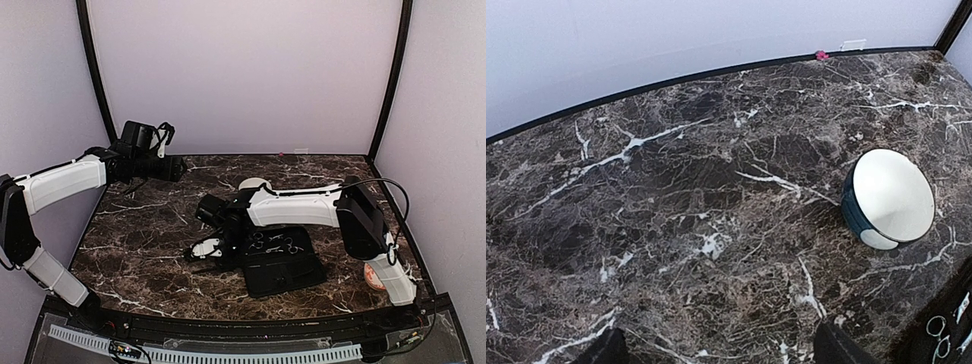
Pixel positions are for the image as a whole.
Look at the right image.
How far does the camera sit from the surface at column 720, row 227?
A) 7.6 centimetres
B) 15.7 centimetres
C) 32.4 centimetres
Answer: C
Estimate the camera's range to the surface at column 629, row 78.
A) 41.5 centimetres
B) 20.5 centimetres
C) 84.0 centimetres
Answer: A
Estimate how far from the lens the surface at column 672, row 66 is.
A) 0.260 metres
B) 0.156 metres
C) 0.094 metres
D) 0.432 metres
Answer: D
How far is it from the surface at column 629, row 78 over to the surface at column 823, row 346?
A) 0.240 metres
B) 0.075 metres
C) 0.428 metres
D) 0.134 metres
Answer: C
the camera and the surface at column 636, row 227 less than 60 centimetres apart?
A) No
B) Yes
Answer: B
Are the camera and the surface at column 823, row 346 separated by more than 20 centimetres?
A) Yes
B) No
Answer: B
